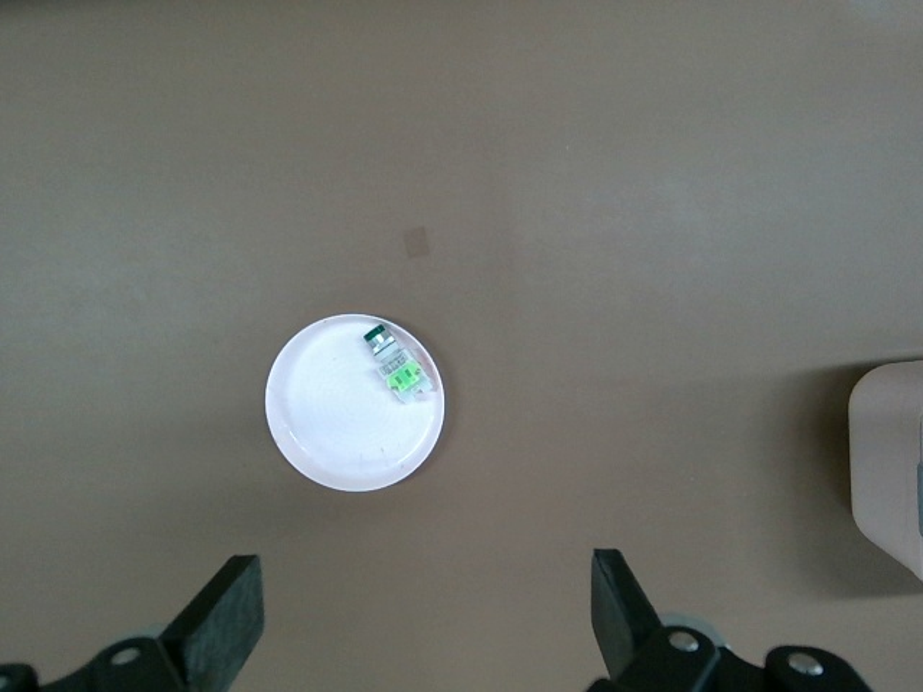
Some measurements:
By my estimate, the plate is fifty-nine centimetres from the camera.
In reality, the plate is eighteen centimetres wide.
